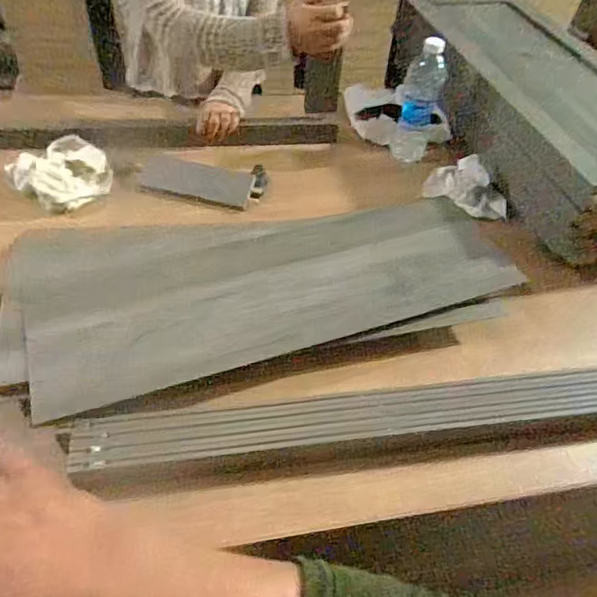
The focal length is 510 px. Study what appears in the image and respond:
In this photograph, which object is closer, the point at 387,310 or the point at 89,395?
the point at 89,395

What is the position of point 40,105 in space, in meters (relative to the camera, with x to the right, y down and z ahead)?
(-1.154, -0.863, 2.264)

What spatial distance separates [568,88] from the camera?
97.7 cm

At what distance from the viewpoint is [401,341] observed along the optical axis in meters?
0.653

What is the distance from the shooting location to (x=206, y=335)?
2.092ft

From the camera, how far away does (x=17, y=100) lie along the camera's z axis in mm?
2247

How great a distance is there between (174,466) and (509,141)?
0.750 meters

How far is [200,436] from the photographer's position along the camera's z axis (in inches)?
23.18

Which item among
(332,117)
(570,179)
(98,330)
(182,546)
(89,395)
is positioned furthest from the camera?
(332,117)

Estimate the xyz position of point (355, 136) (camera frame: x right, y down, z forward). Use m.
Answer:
(0.118, -0.335, 1.050)

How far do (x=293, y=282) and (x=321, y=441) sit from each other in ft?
0.724

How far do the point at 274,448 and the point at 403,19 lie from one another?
1206 millimetres

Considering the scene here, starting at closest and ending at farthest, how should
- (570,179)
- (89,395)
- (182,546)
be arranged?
1. (182,546)
2. (89,395)
3. (570,179)

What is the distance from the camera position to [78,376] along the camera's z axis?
1.890ft

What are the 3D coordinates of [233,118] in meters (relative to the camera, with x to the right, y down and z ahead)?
(-0.127, -0.352, 0.991)

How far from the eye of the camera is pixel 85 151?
0.908m

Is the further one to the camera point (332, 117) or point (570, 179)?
point (332, 117)

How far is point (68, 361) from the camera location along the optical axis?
587 mm

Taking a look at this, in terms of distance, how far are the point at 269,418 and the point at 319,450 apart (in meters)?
0.074

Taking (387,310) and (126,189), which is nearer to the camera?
(387,310)

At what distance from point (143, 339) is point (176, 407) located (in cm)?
9.9

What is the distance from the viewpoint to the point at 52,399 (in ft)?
1.821

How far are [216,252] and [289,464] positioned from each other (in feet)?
1.064
